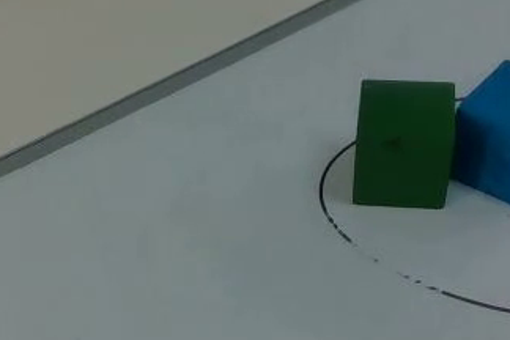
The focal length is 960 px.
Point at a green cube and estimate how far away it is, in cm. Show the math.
Position in the image: (405, 117)
Edge pixels: (401, 207), (408, 83)
Span in pixels = √((408 − 401)² + (207 − 83)²) = 124 px
Physical span ≈ 6.6 cm
Distance from the camera = focal length × physical span / span in pixels = 960 × 6.6 / 124 = 51.1 cm
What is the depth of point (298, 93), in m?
0.609
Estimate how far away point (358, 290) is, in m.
0.499
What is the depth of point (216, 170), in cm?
56.7
